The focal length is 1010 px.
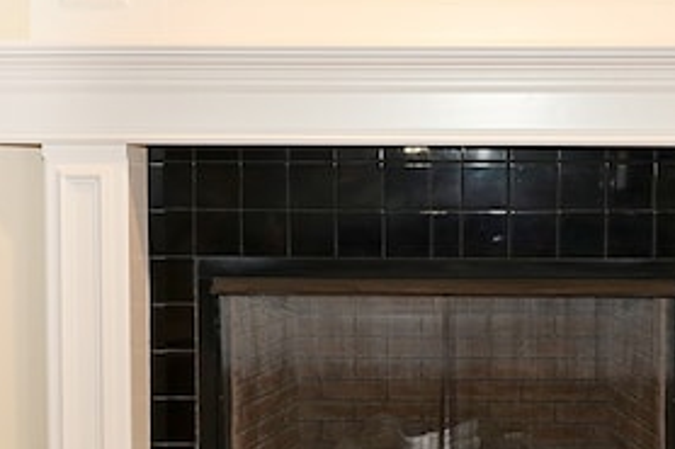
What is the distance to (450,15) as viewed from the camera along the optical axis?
7.07 ft

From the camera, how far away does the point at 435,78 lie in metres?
2.04

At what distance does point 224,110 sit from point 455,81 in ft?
1.56

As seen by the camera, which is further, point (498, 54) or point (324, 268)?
point (324, 268)

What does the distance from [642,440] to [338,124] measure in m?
1.04

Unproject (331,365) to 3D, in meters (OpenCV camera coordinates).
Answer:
(-0.01, 0.34, 2.42)

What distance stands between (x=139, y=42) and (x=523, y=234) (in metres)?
0.94

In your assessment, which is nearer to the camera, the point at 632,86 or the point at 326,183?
the point at 632,86

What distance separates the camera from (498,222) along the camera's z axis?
2.32 metres

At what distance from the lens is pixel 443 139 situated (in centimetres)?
206

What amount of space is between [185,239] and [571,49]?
996mm

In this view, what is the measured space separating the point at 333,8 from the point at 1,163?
0.81m

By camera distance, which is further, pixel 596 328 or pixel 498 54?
pixel 596 328

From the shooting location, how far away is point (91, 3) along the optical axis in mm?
2223

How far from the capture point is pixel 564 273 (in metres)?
2.31

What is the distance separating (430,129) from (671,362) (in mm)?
814

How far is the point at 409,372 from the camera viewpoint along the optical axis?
7.86 ft

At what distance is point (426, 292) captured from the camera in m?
2.35

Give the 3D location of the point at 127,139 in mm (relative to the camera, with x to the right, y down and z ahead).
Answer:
(-430, -176, 2144)

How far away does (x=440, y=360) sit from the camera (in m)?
2.38

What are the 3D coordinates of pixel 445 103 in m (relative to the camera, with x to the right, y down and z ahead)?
(0.22, -0.25, 2.06)
